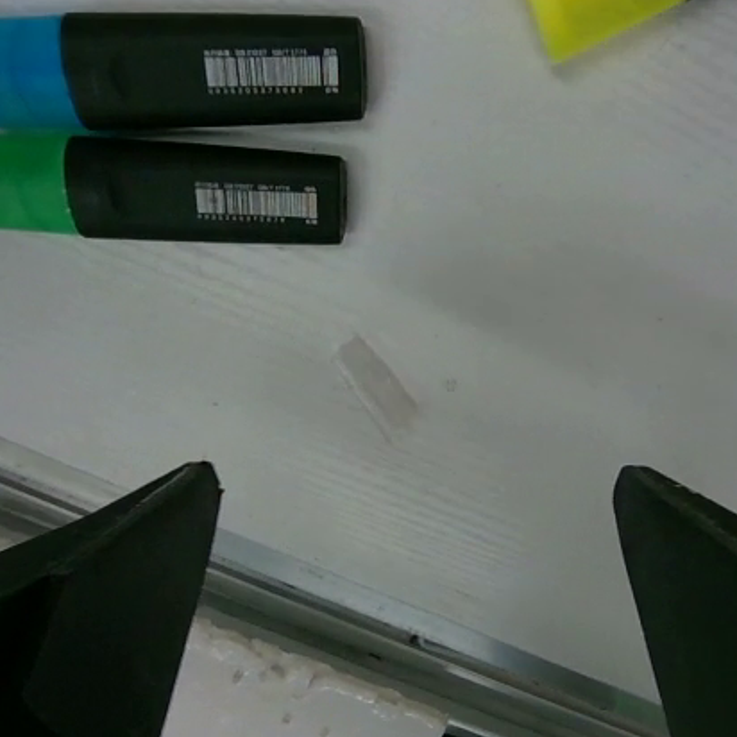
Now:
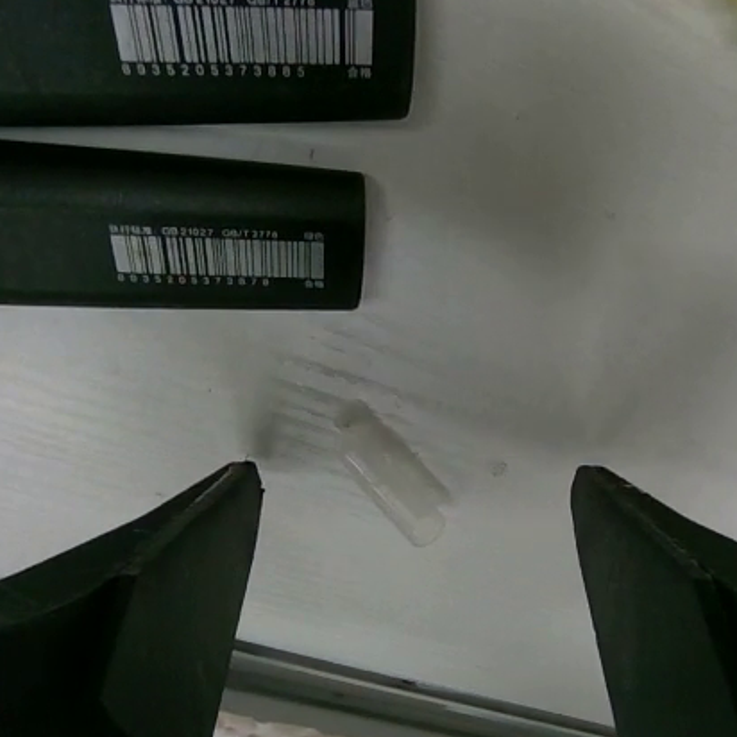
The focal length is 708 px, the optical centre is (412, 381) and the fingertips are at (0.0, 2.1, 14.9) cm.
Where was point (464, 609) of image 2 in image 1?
[437, 524]
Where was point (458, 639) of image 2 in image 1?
[436, 560]
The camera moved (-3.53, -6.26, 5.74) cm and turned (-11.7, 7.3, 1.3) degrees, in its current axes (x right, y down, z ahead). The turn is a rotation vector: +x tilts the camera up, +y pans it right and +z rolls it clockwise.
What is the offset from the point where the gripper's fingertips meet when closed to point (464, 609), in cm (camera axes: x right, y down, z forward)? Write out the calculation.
In image 1: (437, 524)
Lens distortion: small
Corrected for the turn = (437, 524) rotated by (11.7, -7.3, -1.3) degrees = (348, 378)
Shift in y = 378 - 609 = -231 px
Pixels from centre = 378 - 381 = -3 px
Depth = (focal length * move down - pixels from centre * move ahead) / shift = (708 * (-6.26) - (-3) * 5.74) / (-231) = (-4432.08 - (-17.22)) / (-231) = -4414.86 / (-231) = 19.1 cm
Right of the camera = (x - centre x) * depth / focal length = (464 - 412) * 19.1 / 708 = 1.4 cm
Down from the camera = (y - centre y) * depth / focal length = (609 - 381) * 19.1 / 708 = 6.2 cm
Offset = (right, down, depth) - fingertips = (1.4, 6.2, 19.1) - (0.0, 2.1, 14.9) = (1.4, 4.1, 4.2) cm
Between the fingers? no
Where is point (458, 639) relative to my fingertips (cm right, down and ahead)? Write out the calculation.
In image 1: (436, 560)
Lens distortion: small
Corrected for the turn = (436, 560) rotated by (11.7, -7.3, -1.3) degrees = (348, 412)
Shift in y = 412 - 639 = -227 px
Pixels from centre = 412 - 381 = 31 px
Depth = (focal length * move down - pixels from centre * move ahead) / shift = (708 * (-6.26) - 31 * 5.74) / (-227) = (-4432.08 - 177.94) / (-227) = -4610.02 / (-227) = 20.3 cm
Right of the camera = (x - centre x) * depth / focal length = (458 - 412) * 20.3 / 708 = 1.3 cm
Down from the camera = (y - centre y) * depth / focal length = (639 - 381) * 20.3 / 708 = 7.4 cm
Offset = (right, down, depth) - fingertips = (1.3, 7.4, 20.3) - (0.0, 2.1, 14.9) = (1.3, 5.3, 5.4) cm
Between the fingers? no
